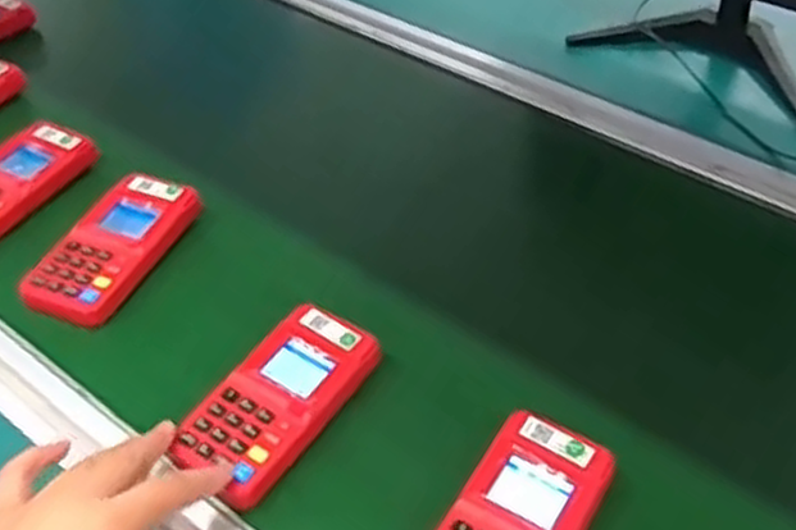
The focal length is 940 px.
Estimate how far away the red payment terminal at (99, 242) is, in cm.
62.7
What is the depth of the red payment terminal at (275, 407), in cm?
53.0
